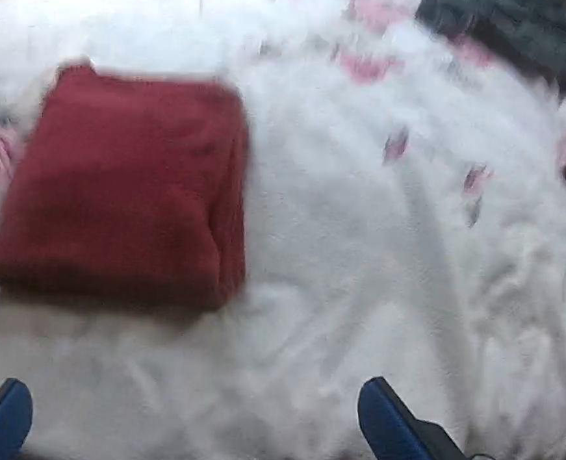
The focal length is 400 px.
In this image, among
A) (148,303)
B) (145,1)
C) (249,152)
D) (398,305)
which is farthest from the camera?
(145,1)

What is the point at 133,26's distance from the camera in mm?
578

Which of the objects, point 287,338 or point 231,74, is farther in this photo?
point 231,74

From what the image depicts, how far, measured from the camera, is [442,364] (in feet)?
1.172

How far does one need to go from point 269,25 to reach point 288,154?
13.06 inches

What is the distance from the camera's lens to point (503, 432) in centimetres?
33.8

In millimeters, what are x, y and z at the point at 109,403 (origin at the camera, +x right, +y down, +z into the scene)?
(-138, 142, 279)

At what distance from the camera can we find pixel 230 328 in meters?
0.338

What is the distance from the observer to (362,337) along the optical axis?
359 millimetres

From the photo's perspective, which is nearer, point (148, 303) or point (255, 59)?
point (148, 303)

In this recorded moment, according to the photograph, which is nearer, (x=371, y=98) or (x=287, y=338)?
(x=287, y=338)

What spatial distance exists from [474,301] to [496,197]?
0.177 m

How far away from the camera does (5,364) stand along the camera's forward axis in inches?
10.52

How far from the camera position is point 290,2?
71.1 centimetres

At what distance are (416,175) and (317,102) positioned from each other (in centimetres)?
16.3

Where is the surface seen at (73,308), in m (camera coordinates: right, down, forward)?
(-0.183, 0.067, 0.311)

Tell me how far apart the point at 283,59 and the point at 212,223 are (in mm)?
345

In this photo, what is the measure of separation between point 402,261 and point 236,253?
17.8 cm

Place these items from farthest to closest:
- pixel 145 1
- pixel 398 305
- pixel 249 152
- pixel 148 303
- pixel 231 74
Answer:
pixel 145 1
pixel 231 74
pixel 249 152
pixel 398 305
pixel 148 303

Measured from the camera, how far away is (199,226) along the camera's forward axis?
342 millimetres

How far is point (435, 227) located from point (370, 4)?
1.883 feet

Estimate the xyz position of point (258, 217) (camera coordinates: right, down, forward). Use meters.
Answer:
(-0.024, -0.012, 0.403)

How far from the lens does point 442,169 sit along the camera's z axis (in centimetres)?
49.8
